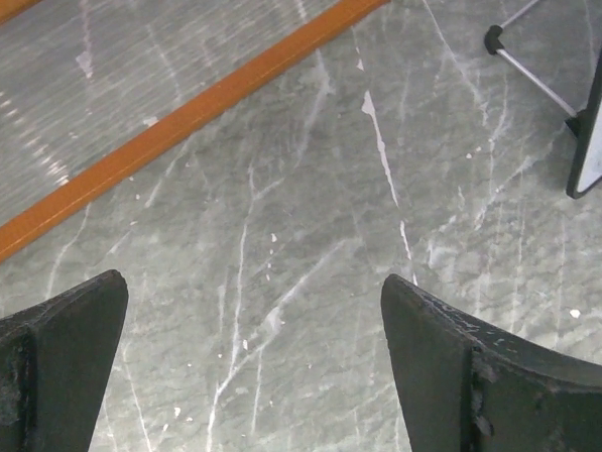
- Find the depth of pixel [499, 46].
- 38.1 cm
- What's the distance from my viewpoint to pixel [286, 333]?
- 32.3 cm
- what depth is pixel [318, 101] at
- 36.3 cm
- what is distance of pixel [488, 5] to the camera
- 39.6 cm
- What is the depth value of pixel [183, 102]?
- 35.0 cm
